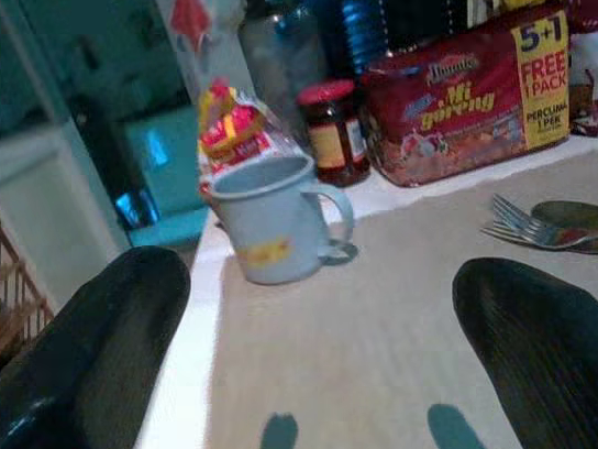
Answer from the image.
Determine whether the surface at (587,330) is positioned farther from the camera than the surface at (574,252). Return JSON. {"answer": false}
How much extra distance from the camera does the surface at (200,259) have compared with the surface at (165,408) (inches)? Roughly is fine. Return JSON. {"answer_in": 7}
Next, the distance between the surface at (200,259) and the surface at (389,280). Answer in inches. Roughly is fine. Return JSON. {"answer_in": 8}
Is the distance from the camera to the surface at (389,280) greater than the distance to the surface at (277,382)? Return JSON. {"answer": true}
